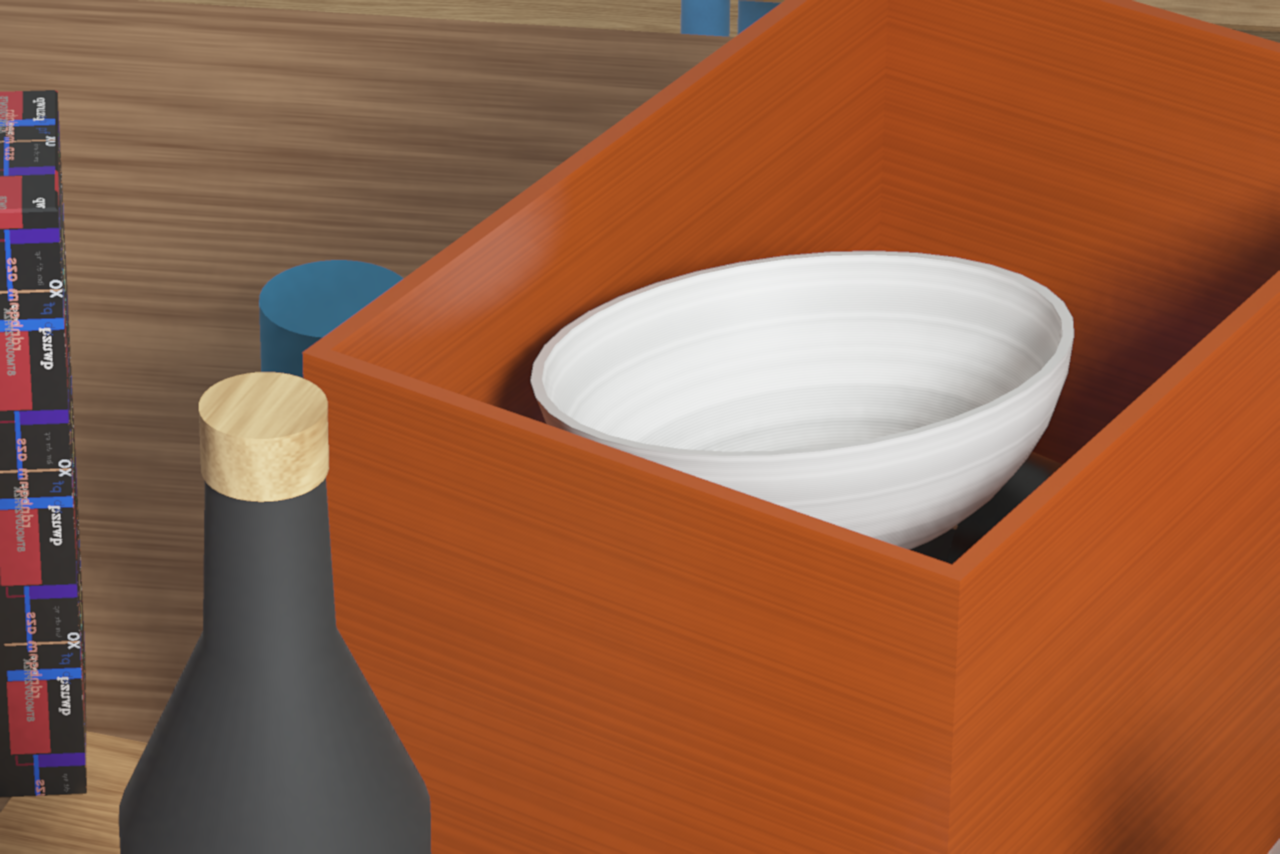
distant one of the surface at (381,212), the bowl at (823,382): The surface at (381,212)
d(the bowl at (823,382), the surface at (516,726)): 0.16 metres
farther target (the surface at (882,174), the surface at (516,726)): The surface at (882,174)
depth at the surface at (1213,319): 1.73 metres
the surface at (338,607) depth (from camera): 1.56 metres
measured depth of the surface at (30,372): 1.66 metres
